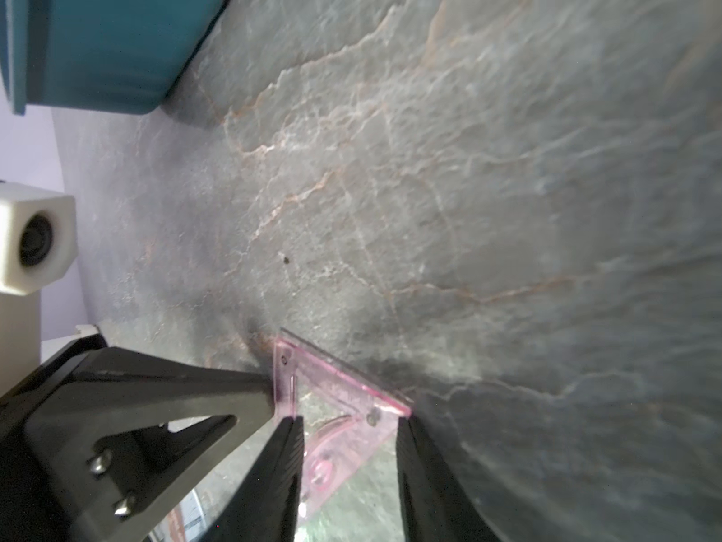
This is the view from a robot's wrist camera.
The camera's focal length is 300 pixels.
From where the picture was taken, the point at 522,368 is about 79 millimeters away.
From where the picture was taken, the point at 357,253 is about 105 millimeters away.
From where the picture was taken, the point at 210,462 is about 125 millimeters away.
